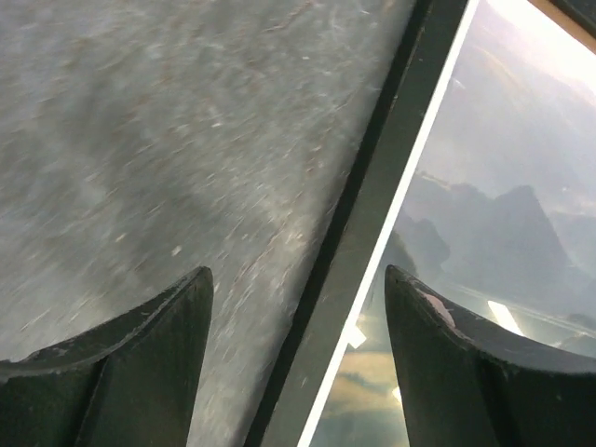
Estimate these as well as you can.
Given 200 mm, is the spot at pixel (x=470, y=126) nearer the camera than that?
no
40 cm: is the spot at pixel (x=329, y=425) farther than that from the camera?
no
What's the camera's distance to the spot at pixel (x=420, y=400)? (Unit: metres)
~0.104 m
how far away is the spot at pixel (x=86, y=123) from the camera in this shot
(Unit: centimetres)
~17.7 cm
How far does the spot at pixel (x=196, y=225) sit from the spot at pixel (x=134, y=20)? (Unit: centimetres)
~9.6 cm
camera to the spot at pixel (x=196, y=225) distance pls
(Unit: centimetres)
~19.7 cm
